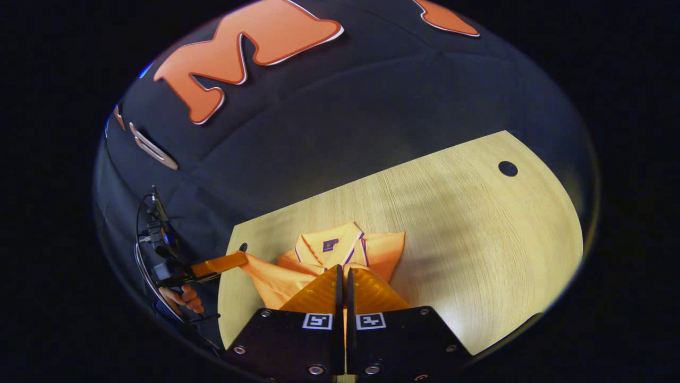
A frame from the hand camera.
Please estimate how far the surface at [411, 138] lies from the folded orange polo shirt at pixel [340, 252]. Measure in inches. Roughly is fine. 12
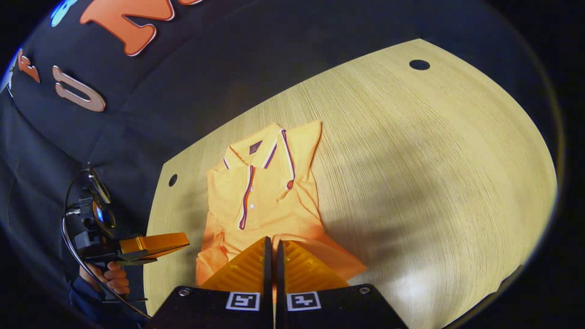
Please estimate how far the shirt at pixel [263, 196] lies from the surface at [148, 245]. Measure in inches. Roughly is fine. 8
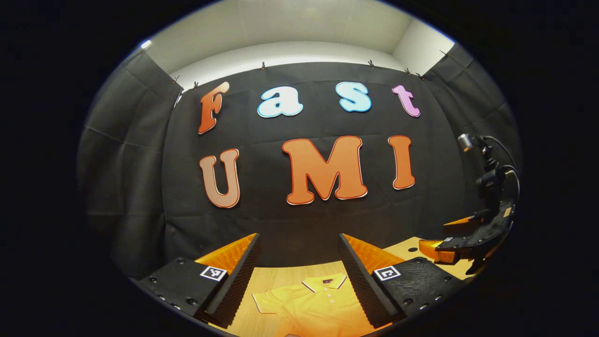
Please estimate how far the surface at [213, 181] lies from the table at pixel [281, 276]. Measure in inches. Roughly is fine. 24
